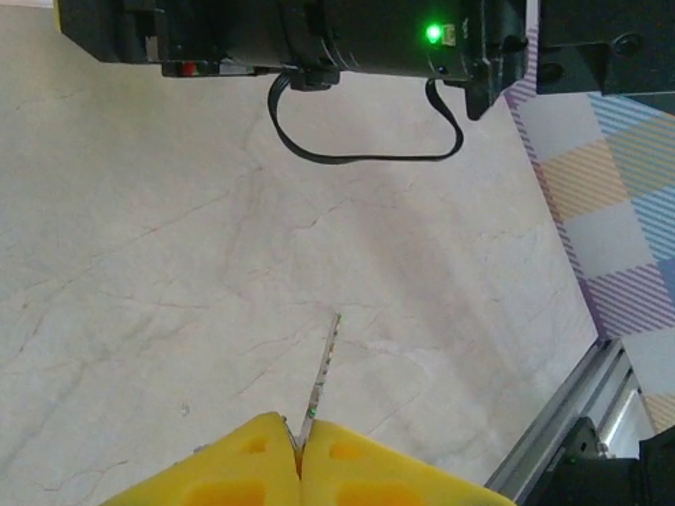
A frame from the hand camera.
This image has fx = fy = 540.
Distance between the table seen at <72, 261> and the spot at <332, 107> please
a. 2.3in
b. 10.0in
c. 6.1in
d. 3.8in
b
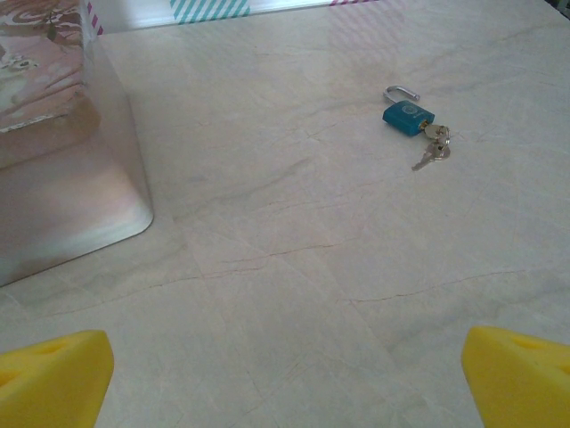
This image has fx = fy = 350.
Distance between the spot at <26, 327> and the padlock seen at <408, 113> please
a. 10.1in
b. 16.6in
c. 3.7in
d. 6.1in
a
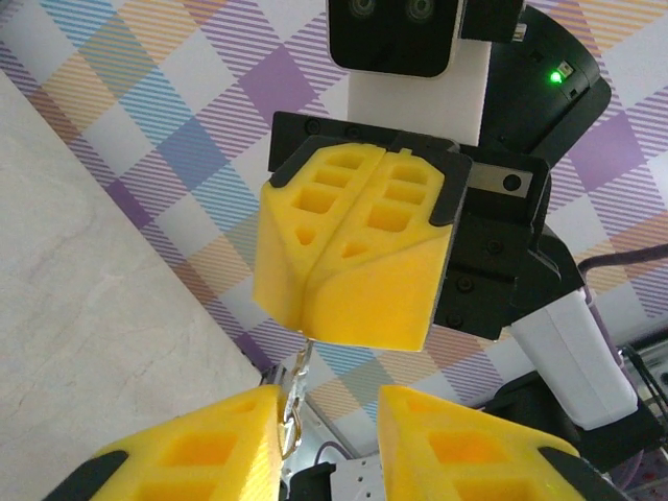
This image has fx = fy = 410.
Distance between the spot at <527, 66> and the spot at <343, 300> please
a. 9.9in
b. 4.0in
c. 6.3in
c
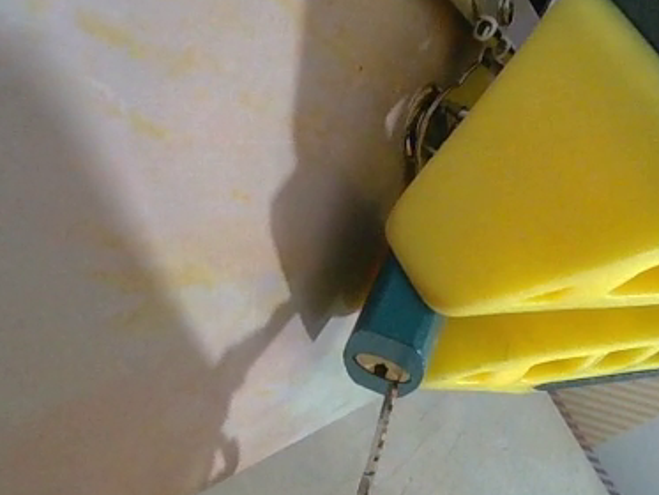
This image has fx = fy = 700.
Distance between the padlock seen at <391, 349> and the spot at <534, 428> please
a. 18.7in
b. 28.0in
a
